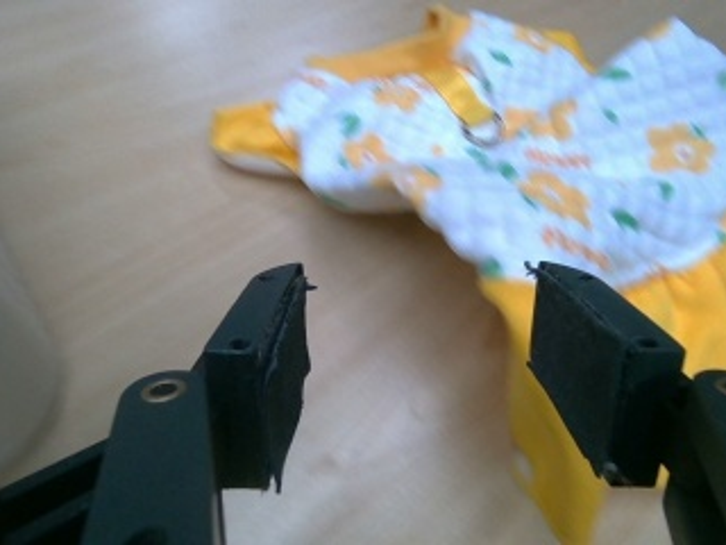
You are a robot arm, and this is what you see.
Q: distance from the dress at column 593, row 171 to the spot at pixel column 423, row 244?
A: It's about 80 mm.
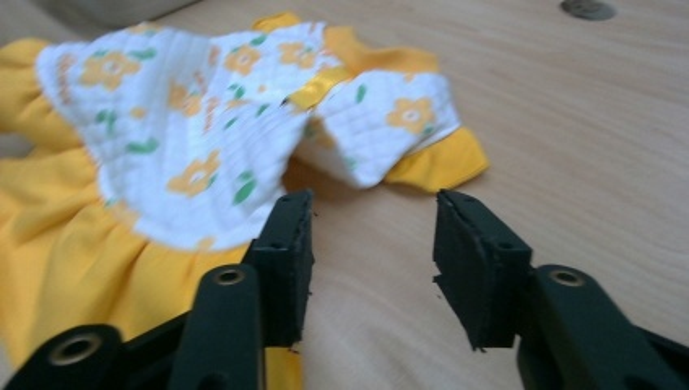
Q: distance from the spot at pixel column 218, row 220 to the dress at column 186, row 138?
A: It's about 84 mm.
